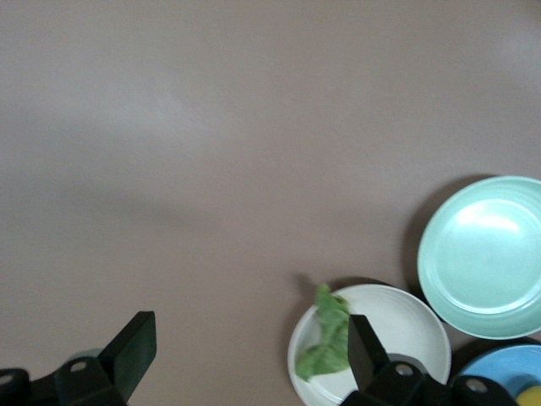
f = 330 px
(1) How much distance separates the camera from the dark green lettuce in inches? No need to be exact.
Solution: 16in
(2) At which pixel can you see a pale mint-green plate, and how far away, in inches?
Solution: [485, 255], 16in
(3) Give the 3D distance separating the spot at [42, 277] and the spot at [222, 326]. Give it in inches. No need to be exact.
Solution: 10in
